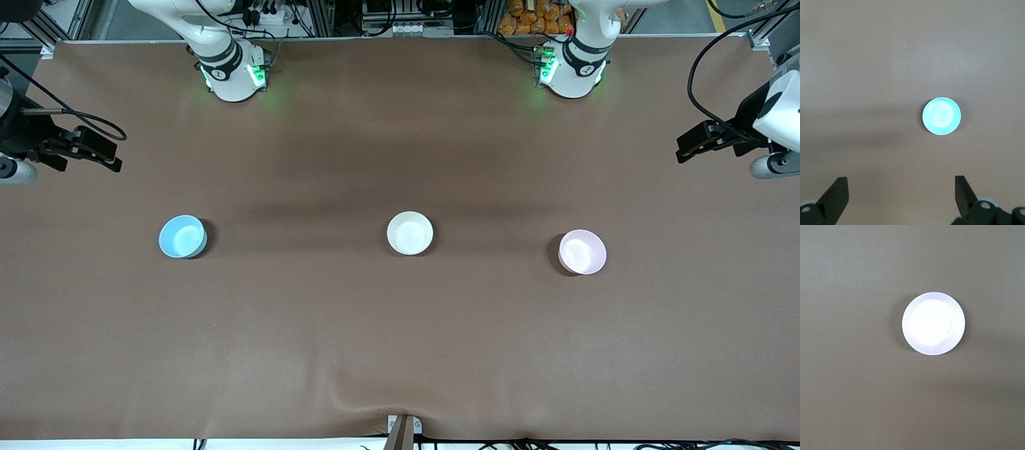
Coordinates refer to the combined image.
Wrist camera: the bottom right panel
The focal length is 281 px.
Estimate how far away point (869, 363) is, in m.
0.608
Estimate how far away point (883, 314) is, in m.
0.584
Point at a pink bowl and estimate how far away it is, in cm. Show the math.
Position in the image: (933, 323)
Edge pixels: (901, 323), (965, 323)
Span in pixels = 965 - 901 = 64 px
Actual span: about 12.5 cm
Distance = focal length * actual span / span in pixels = 281 * 12.5 / 64 = 54.9 cm
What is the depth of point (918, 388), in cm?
61.3
